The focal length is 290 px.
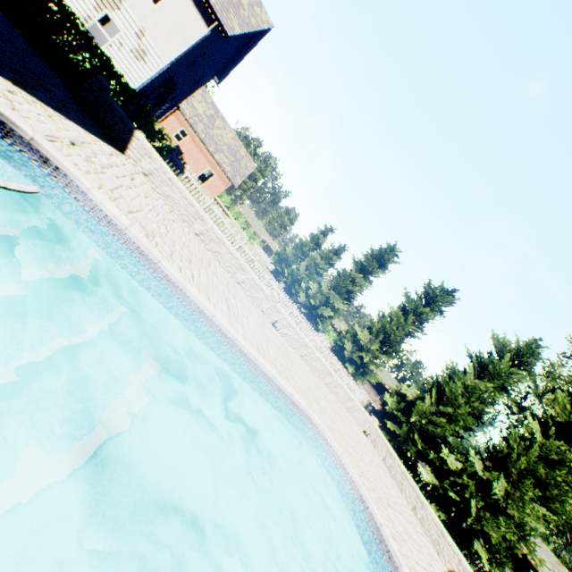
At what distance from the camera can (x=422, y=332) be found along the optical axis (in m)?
23.0

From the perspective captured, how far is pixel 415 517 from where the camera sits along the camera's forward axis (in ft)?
42.8

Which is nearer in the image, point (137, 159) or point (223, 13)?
point (137, 159)

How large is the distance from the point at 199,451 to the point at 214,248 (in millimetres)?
6773

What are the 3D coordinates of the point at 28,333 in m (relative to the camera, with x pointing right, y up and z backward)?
(-3.91, -0.72, -4.33)

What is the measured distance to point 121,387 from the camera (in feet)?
19.5

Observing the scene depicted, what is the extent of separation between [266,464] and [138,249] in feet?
24.0

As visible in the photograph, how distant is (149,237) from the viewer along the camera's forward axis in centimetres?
616

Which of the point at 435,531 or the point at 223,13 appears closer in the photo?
the point at 435,531

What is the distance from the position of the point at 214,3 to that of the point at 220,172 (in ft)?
71.1

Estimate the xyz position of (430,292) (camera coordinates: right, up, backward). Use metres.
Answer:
(11.51, -0.53, -22.81)

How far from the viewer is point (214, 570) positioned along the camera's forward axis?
17.7ft

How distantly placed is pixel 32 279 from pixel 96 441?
9.68ft

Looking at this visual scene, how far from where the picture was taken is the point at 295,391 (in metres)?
8.41

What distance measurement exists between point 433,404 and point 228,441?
15423 mm

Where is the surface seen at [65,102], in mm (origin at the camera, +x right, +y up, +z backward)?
(-5561, 4636, -7219)

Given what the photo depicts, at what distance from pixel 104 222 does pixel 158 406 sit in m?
4.42

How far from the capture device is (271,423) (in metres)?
8.34

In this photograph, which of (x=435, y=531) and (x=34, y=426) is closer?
(x=34, y=426)

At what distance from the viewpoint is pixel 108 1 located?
45.0ft

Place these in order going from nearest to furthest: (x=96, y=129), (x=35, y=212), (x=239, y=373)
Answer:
(x=35, y=212) → (x=239, y=373) → (x=96, y=129)

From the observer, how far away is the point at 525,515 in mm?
11992

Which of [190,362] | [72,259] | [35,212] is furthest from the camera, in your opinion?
[190,362]
